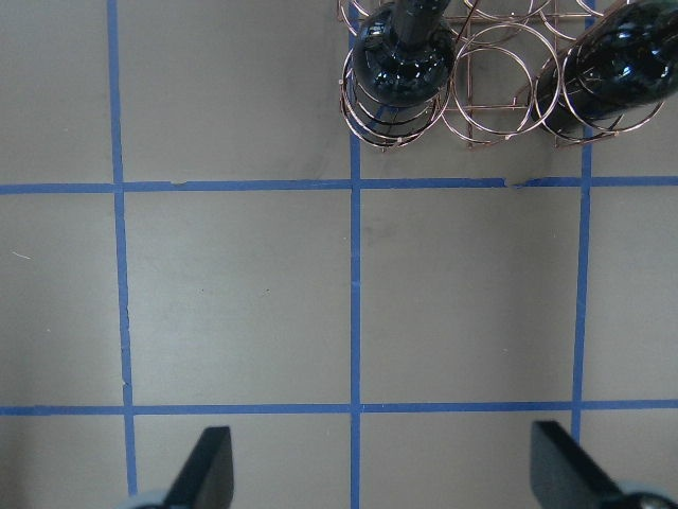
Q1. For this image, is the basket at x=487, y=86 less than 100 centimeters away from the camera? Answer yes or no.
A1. Yes

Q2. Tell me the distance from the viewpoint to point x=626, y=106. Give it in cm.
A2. 36.2

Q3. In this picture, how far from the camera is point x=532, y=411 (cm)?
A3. 53.5

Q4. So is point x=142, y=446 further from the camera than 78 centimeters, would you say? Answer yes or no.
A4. No

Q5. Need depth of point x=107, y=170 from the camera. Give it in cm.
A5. 50.9

